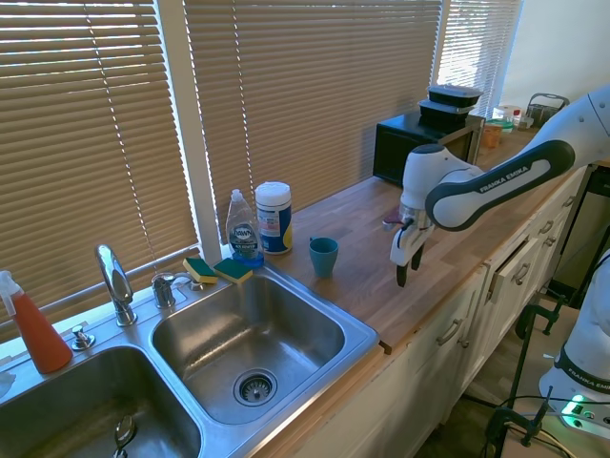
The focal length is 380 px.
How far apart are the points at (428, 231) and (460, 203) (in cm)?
25.4
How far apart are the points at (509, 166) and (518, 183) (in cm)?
3.3
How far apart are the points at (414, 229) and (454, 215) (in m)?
0.155
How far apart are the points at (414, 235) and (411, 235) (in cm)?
1.7
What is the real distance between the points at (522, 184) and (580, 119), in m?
0.129
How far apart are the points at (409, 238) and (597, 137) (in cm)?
37.3
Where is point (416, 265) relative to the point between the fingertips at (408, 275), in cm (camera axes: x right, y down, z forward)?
2.8, -2.3, 1.9
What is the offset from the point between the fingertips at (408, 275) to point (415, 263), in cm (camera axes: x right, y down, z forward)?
2.3, -2.8, 2.0
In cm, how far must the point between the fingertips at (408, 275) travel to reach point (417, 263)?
4.3
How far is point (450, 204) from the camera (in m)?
0.716
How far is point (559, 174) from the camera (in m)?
0.634
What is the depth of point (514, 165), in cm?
65.3
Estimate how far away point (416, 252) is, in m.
0.997
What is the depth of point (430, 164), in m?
0.795
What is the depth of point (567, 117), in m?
0.633
